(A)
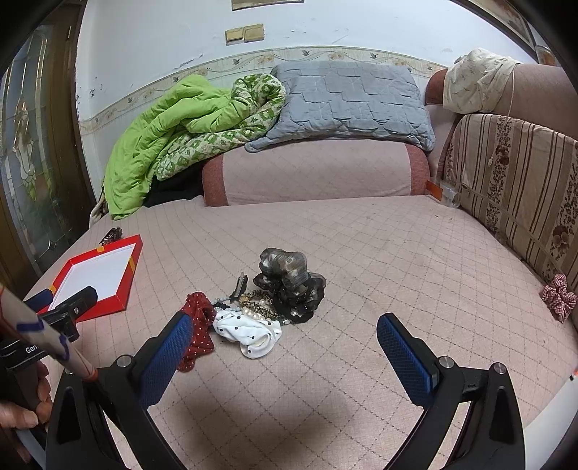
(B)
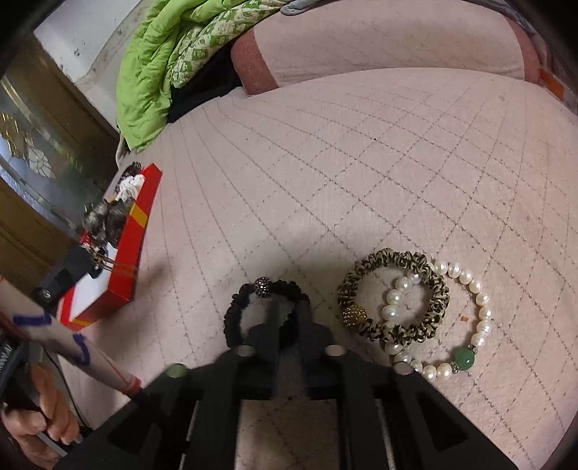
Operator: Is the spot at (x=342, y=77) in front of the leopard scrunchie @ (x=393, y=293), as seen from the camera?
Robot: no
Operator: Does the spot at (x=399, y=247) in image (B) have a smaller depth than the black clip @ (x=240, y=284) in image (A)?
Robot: yes
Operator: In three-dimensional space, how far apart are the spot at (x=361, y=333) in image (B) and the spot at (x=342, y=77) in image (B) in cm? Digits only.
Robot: 41.1
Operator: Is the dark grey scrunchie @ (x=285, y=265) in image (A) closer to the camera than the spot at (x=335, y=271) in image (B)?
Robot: no
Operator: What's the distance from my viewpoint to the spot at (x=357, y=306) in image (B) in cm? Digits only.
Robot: 11.4
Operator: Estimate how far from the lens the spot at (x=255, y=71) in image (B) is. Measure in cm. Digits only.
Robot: 38.4
